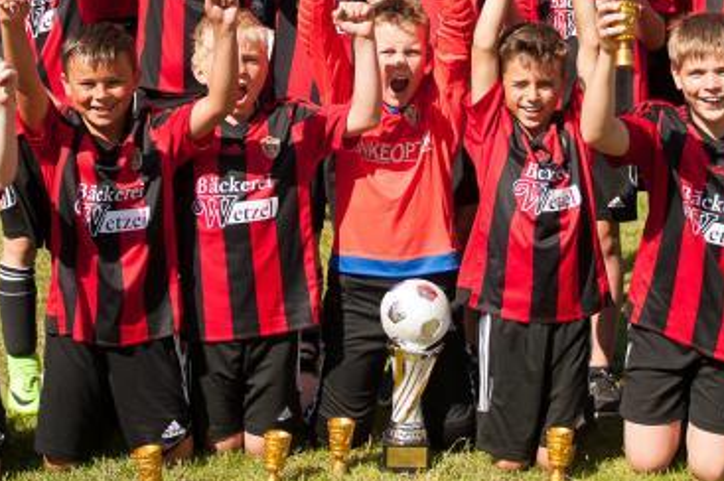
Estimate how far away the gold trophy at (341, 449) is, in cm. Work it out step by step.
Edge pixels: (340, 417), (340, 474)
Actual span ≈ 19.5 cm
Span in the image = 474 − 417 = 57 px
Focal length ≈ 1370 px
Distance from the camera = focal length × actual span ÷ span in the image = 1370 × 19.5 ÷ 57 = 468.7 cm
